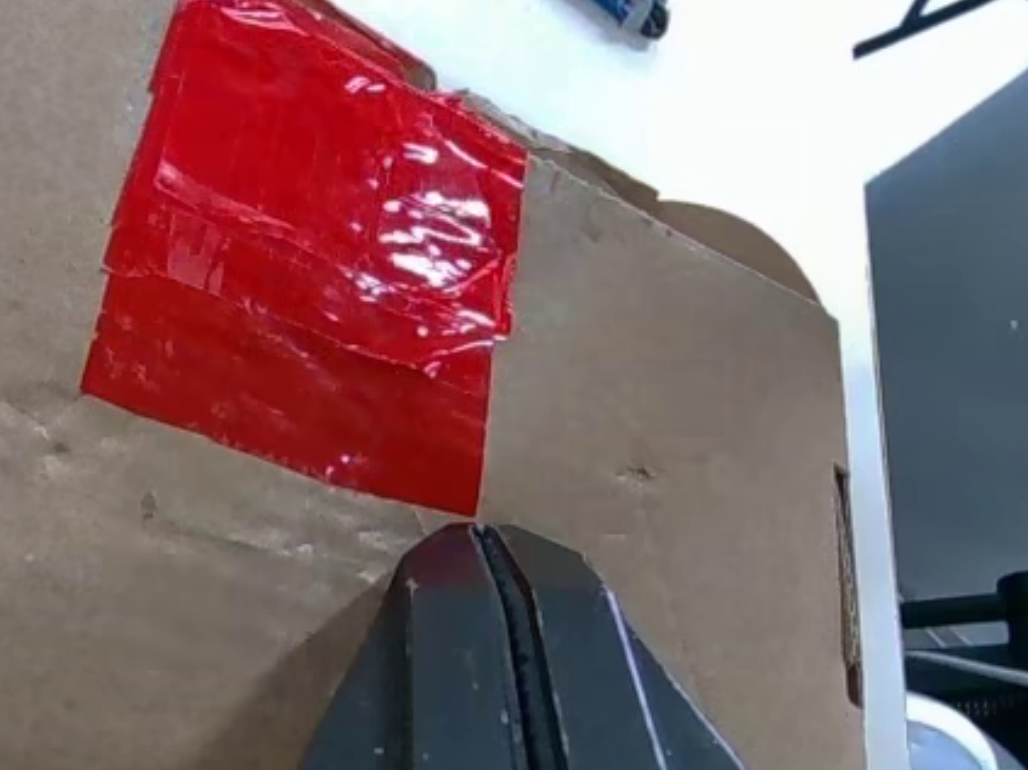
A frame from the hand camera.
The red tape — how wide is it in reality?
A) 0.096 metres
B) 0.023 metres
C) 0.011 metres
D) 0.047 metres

D)

